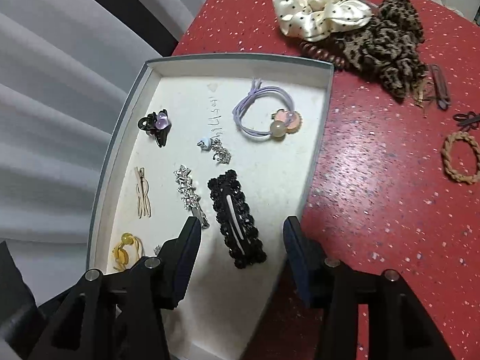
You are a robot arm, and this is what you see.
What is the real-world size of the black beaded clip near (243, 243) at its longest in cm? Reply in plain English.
It's about 7.9 cm long.
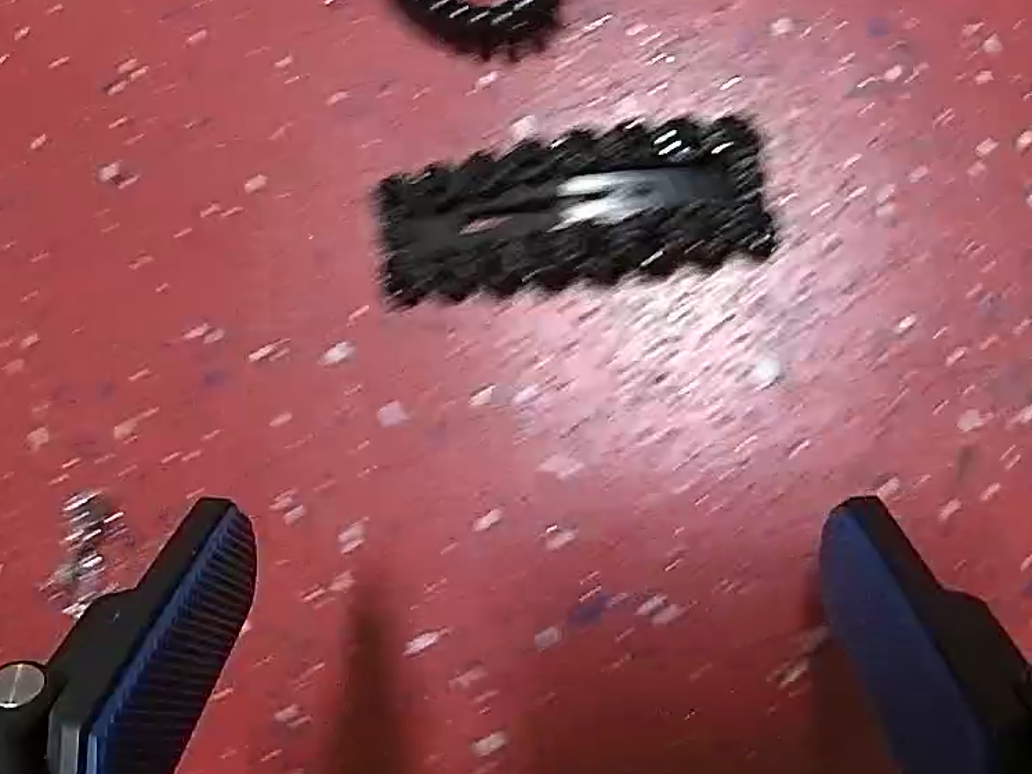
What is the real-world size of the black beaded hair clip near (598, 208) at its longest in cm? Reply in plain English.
It's about 7.7 cm long.
